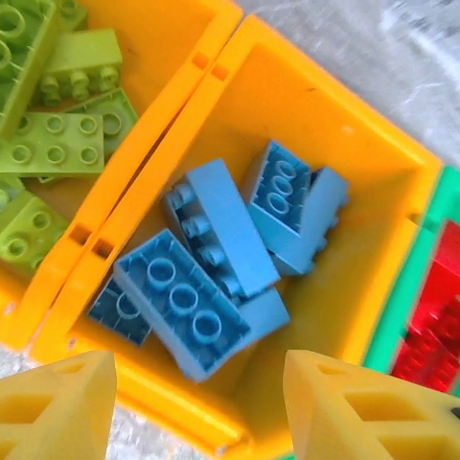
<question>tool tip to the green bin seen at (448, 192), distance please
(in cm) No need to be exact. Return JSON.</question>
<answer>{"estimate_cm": 16}</answer>
